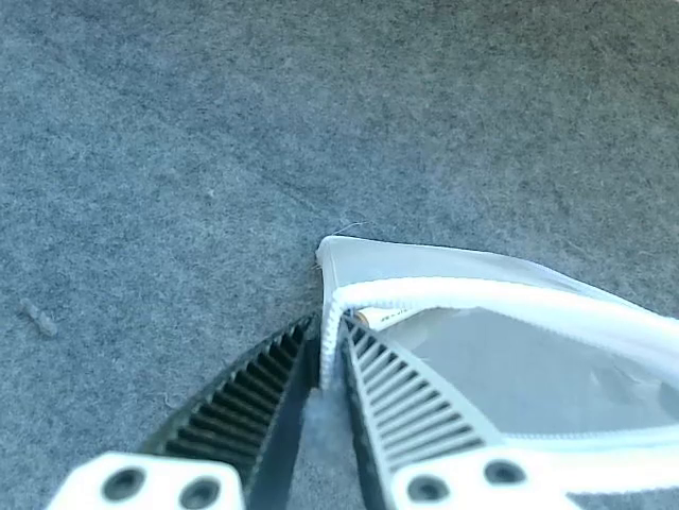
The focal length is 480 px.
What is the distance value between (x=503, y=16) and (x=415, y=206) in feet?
0.55

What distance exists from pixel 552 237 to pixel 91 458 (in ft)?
1.03

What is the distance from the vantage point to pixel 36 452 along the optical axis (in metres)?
0.27

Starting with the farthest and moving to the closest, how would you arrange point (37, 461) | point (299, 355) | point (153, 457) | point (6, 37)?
point (6, 37)
point (37, 461)
point (299, 355)
point (153, 457)

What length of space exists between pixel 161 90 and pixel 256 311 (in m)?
0.16

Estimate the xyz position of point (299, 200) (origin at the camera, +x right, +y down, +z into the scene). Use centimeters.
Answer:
(-2.7, -3.7, 31.3)

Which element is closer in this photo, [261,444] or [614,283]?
[261,444]

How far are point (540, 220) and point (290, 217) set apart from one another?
0.17m

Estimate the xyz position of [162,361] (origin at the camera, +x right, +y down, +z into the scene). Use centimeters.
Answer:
(-10.5, 6.2, 28.3)

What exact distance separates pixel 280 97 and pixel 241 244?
106mm

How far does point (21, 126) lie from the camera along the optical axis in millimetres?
305

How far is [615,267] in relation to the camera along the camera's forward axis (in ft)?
1.06

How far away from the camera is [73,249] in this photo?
0.29 metres

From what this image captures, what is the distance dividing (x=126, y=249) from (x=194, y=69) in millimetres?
130

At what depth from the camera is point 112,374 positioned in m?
0.28

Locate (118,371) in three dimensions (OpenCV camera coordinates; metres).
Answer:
(-0.130, 0.066, 0.279)

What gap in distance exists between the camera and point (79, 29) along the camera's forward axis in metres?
0.32

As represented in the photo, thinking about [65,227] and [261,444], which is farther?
[65,227]

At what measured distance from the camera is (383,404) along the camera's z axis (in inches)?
4.03

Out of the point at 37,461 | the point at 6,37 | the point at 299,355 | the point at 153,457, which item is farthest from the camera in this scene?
the point at 6,37

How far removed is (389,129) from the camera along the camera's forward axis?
1.082 ft

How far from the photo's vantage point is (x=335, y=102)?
0.33m
